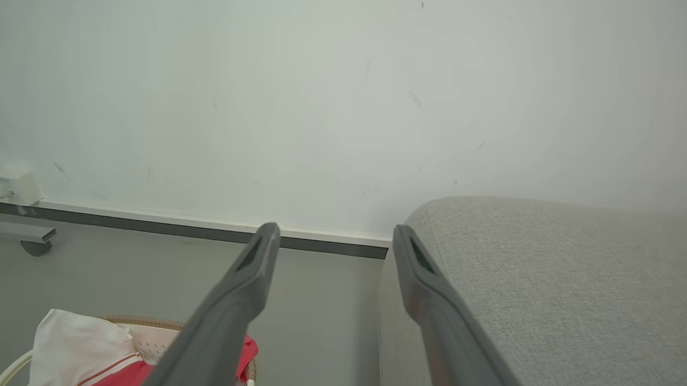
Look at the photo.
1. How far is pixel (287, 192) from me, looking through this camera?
It's 74.4 centimeters away.
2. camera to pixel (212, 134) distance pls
68.5 centimeters.
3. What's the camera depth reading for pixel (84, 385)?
Close to 36.9 centimeters.
